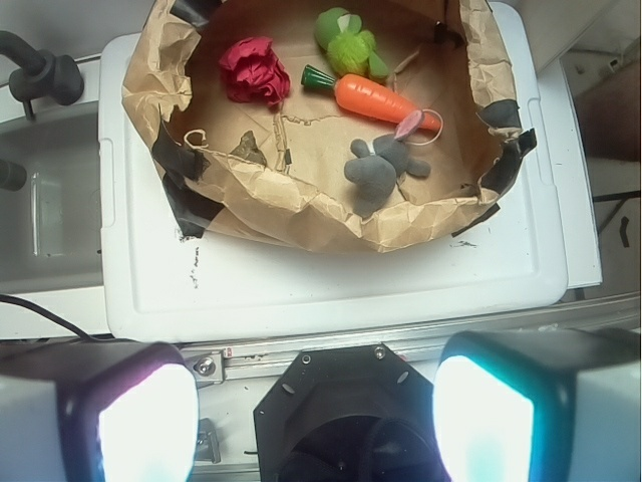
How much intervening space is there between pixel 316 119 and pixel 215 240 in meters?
0.137

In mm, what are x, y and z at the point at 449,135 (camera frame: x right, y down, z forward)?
(124, -95, 279)

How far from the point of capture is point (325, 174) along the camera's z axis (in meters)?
0.278

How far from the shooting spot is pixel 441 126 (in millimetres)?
278

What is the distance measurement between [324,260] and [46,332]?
0.886 ft

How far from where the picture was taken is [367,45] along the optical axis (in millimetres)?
270

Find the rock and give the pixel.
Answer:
[249,150]

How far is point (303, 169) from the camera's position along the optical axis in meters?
0.279

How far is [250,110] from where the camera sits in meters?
0.285

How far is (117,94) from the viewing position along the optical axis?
29.7cm

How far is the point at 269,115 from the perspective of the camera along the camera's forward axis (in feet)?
0.936

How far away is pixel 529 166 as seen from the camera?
29.6 cm

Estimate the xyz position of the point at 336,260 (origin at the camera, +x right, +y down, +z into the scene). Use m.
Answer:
(0.027, 0.013, 0.286)
